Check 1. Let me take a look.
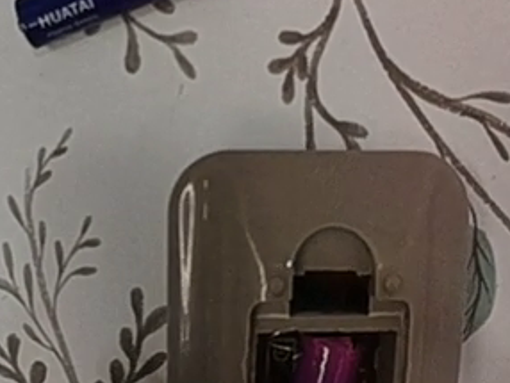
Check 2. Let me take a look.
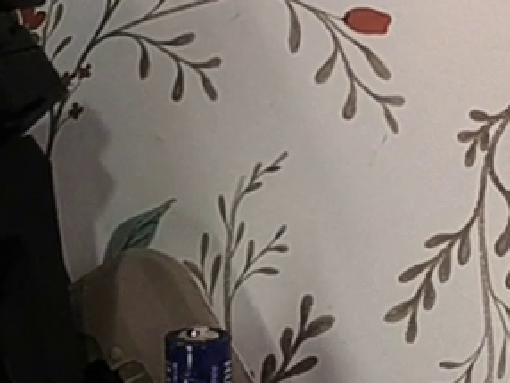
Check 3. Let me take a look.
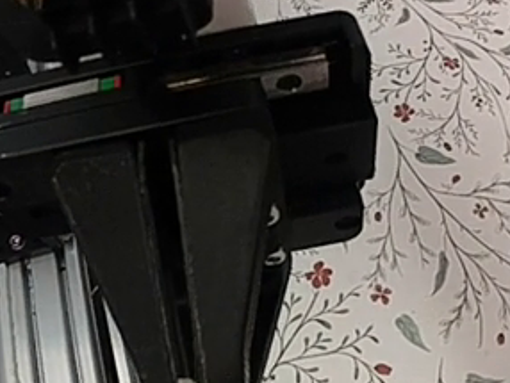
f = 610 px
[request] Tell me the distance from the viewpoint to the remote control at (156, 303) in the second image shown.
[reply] That's 0.117 meters.
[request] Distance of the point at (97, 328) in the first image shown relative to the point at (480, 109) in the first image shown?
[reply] It comes to 0.083 meters.
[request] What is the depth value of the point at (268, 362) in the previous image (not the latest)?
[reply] Close to 0.124 meters.
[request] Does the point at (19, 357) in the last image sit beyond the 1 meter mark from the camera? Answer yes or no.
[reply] no
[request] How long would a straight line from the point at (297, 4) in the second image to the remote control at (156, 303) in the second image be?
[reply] Somewhere around 0.079 meters.
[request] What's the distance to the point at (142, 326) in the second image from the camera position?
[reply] Estimated at 0.114 meters.
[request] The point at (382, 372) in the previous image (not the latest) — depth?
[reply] I'd estimate 0.118 meters.
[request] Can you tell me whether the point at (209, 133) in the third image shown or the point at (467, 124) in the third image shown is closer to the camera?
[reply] It's the point at (209, 133) in the third image shown.
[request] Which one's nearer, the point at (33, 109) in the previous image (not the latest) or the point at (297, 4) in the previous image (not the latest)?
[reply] The point at (33, 109) in the previous image (not the latest), by the look of it.
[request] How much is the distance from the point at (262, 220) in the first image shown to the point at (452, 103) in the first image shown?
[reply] Roughly 0.046 meters.
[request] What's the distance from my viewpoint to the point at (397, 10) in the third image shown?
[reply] The camera is 0.570 meters from the point at (397, 10) in the third image shown.
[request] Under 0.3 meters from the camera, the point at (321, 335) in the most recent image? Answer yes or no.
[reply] no
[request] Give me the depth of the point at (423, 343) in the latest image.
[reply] Somewhere near 0.394 meters.
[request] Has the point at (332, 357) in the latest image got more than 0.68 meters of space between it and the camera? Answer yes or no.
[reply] no
